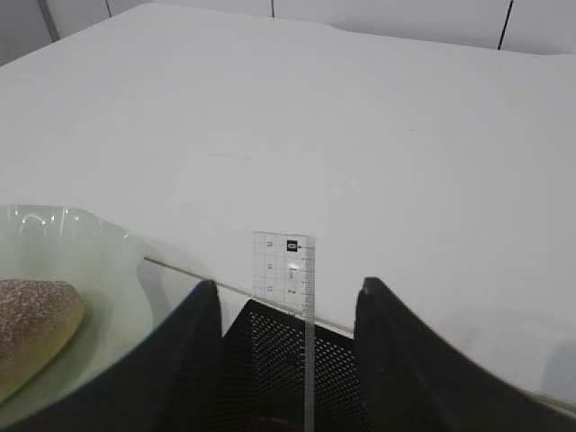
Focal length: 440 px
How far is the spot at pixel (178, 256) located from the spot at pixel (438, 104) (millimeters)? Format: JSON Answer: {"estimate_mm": 383}
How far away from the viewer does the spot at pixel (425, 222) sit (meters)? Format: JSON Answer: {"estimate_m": 0.394}
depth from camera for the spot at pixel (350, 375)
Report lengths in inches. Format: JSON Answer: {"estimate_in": 7.8}
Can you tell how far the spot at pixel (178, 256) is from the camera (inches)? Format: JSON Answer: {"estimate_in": 14.7}
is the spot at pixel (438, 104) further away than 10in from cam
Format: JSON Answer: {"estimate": true}
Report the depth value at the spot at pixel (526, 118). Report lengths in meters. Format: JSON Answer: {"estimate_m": 0.531}
